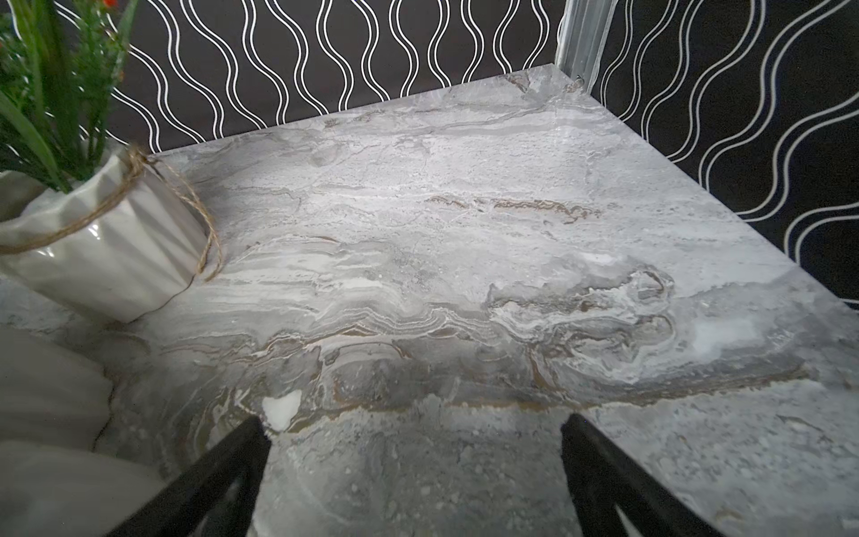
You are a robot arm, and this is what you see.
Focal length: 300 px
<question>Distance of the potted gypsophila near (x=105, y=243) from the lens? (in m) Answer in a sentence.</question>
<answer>By my estimate, the potted gypsophila near (x=105, y=243) is 0.17 m from the camera.</answer>
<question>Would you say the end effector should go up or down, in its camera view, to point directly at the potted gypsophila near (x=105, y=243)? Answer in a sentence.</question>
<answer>Seen from the hand camera, aiming at the potted gypsophila near (x=105, y=243) calls for a shift up.</answer>
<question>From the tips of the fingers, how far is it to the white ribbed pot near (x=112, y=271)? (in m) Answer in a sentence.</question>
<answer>The straight-line distance between the gripper tips and the white ribbed pot near (x=112, y=271) is 0.20 m.</answer>
